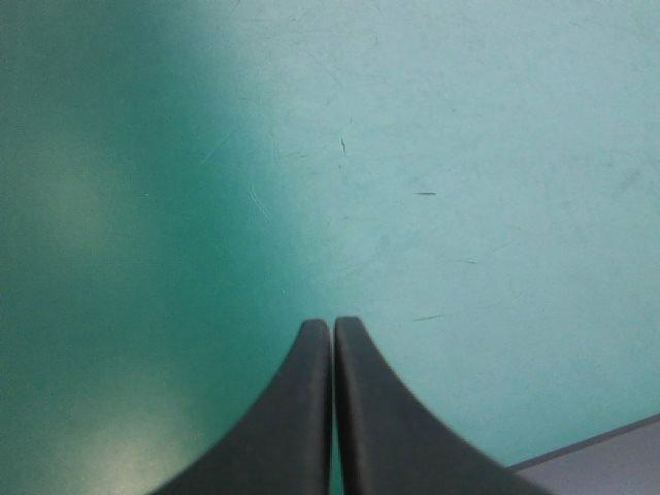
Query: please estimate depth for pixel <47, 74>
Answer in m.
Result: Somewhere near 0.293 m.
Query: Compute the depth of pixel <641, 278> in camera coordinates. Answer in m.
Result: It's roughly 0.246 m from the lens.
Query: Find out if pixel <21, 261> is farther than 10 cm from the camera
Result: Yes.
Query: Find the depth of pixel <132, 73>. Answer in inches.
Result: It's 11.5 in away.
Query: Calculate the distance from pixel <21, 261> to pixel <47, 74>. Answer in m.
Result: Close to 0.110 m.
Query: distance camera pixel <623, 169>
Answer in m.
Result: Around 0.264 m.
